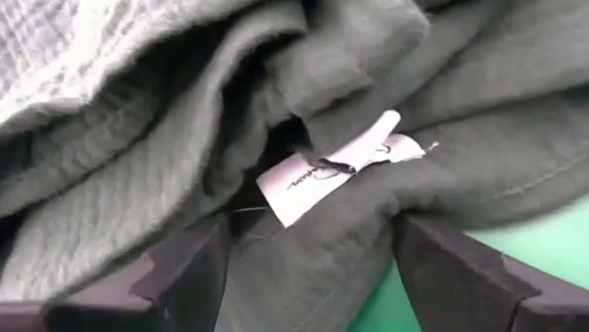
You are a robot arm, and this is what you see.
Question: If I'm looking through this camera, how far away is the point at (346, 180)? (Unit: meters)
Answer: 0.107

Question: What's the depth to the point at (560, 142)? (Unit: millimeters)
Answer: 99

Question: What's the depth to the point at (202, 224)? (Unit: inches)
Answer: 3.4

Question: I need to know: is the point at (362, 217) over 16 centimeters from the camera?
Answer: nope

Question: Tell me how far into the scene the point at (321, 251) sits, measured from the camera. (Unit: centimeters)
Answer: 10.5

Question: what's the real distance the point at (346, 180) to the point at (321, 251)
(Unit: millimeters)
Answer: 22

